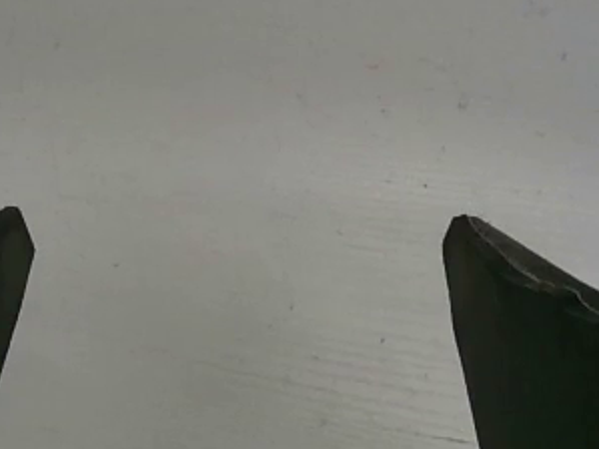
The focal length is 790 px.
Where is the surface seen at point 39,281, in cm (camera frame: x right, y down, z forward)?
(-10.2, 2.2, 30.6)

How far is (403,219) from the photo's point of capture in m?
0.302

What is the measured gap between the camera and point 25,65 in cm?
34.3

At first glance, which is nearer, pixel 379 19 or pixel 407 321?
pixel 407 321

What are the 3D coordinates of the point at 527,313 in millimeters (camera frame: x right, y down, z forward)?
(31, 12, 111)

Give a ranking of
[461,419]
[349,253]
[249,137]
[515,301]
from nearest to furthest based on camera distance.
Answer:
1. [515,301]
2. [461,419]
3. [349,253]
4. [249,137]

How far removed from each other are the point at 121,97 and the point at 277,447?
15.8 centimetres

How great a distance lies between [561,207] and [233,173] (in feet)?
0.415

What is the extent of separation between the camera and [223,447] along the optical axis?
0.911 feet

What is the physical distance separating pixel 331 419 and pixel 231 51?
0.159m

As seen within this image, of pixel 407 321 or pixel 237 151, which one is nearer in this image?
pixel 407 321

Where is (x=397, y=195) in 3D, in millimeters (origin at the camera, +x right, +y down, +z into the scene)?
(38, -12, 305)

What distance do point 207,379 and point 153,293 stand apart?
39mm

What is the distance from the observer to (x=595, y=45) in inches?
12.63

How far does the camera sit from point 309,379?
284 millimetres

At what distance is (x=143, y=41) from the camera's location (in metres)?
0.342

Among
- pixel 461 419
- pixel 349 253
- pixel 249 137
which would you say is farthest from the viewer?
pixel 249 137

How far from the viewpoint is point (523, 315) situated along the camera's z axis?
4.42 inches

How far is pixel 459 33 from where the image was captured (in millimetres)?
329

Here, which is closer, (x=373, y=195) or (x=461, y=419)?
(x=461, y=419)

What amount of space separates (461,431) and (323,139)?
4.76 inches

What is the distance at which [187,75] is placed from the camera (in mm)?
334

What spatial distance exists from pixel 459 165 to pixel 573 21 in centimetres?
8.3
